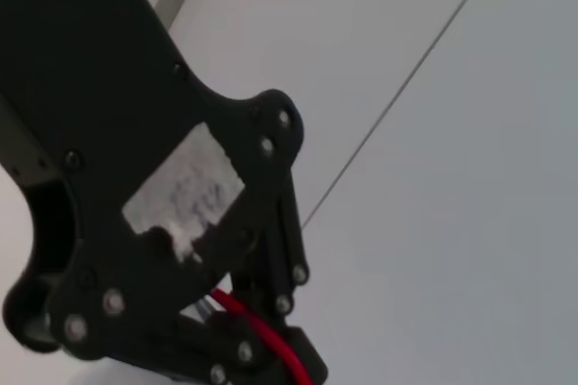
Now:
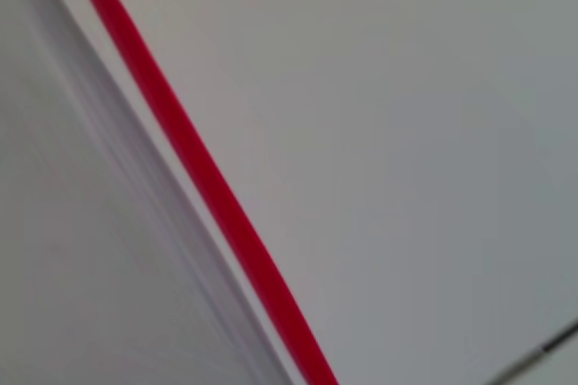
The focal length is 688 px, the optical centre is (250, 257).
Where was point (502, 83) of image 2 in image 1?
out of view
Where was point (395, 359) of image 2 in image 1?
out of view
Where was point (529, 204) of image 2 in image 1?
out of view
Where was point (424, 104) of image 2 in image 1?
out of view
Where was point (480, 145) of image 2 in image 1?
out of view
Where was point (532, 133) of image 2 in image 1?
out of view
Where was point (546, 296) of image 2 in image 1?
out of view
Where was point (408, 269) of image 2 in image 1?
out of view
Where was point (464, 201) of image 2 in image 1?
out of view
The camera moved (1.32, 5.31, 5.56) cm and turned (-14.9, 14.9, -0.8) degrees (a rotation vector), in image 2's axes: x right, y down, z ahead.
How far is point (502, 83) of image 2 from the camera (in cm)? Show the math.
Match in image 1: out of view, so can't triangulate
Estimated depth ≈ 28.6 cm
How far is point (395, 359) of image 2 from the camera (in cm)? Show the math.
Match in image 1: out of view, so can't triangulate
Estimated depth ≈ 31.0 cm
